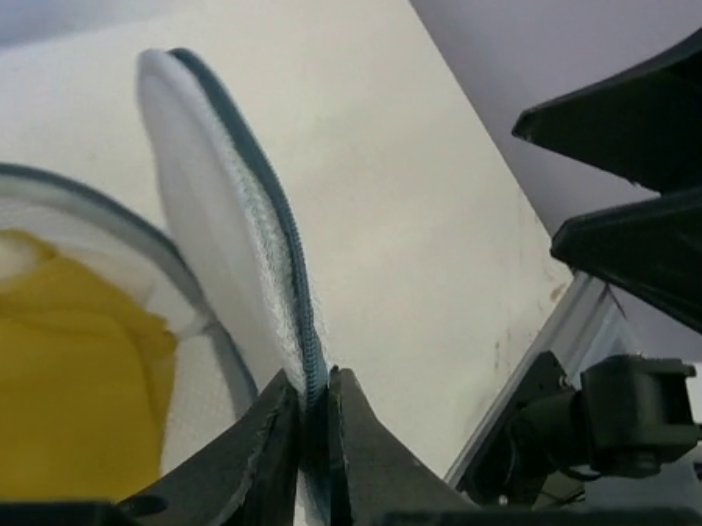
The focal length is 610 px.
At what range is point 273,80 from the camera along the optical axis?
19.84 inches

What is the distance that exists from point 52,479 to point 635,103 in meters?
0.314

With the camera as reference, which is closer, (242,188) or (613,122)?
(242,188)

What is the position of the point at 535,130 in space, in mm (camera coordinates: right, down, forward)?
(82, -59, 270)

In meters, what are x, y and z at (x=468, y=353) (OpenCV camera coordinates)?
(0.105, 0.081, 0.540)

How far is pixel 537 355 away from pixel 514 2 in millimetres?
392

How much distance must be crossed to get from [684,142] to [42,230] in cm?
32.7

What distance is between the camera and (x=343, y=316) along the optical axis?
46.0cm

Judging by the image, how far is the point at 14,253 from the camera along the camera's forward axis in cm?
32.5

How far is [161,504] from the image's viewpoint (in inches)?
2.82

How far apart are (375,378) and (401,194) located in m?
0.181

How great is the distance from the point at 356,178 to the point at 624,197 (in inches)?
14.37

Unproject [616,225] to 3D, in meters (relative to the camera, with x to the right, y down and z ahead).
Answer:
(0.081, -0.011, 0.184)

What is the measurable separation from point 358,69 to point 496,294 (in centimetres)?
25.5

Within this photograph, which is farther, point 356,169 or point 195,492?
point 356,169

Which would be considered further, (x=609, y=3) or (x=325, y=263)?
(x=609, y=3)

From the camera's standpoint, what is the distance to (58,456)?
0.290 meters

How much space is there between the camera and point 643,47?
63.0cm

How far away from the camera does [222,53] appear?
0.476 m

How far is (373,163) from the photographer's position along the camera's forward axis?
54.7 centimetres

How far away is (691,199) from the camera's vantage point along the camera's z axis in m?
0.178

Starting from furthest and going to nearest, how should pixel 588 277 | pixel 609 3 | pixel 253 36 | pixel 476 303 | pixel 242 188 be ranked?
1. pixel 588 277
2. pixel 609 3
3. pixel 476 303
4. pixel 253 36
5. pixel 242 188

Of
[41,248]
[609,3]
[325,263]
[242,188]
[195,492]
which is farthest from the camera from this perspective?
[609,3]
